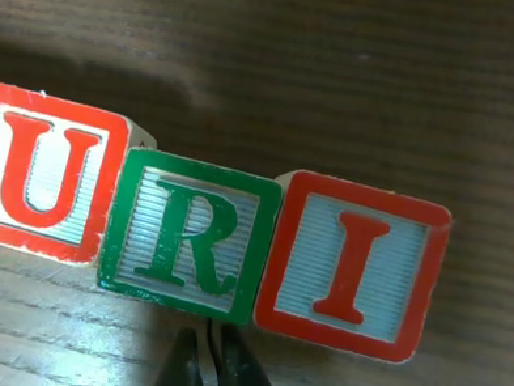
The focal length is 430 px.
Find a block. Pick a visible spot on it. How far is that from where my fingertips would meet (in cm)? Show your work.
Where the fingertips would meet: at (199, 366), depth ≈ 9.5 cm
Block: at (194, 213), depth ≈ 7.8 cm
Forward = object depth - fingertip depth = 7.8 - 9.5 = -1.7 cm
Right of the fingertips ≈ -0.1 cm
Down from the fingertips ≈ -3.4 cm
Distance = sqrt(forward^2 + right^2 + down^2) = sqrt((-1.7)^2 + (-0.1)^2 + (-3.4)^2) = 3.8 cm
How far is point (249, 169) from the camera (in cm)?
10.7
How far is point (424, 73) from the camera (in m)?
0.103
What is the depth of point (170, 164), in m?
0.078
